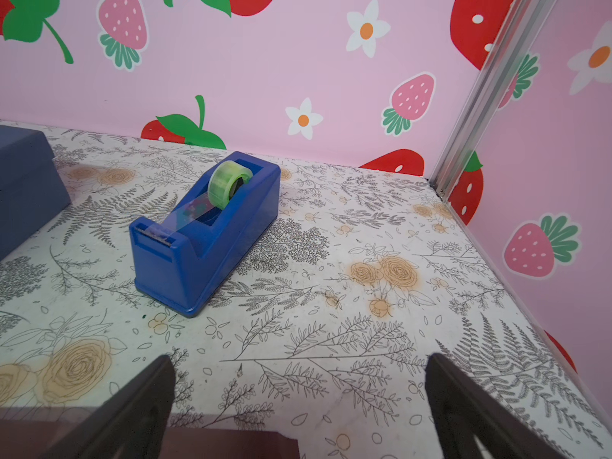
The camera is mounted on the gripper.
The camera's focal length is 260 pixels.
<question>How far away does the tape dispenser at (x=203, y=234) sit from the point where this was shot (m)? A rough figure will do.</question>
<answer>about 0.21 m</answer>
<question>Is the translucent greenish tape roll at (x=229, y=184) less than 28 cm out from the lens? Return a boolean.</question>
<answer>true</answer>
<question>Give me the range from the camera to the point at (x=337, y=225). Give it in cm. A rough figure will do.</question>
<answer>about 33 cm</answer>
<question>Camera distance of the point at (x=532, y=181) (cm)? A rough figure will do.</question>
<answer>about 33 cm</answer>
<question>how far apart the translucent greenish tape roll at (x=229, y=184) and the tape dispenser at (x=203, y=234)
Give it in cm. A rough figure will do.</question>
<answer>about 5 cm</answer>
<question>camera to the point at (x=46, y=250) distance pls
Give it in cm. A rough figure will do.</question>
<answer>about 23 cm</answer>
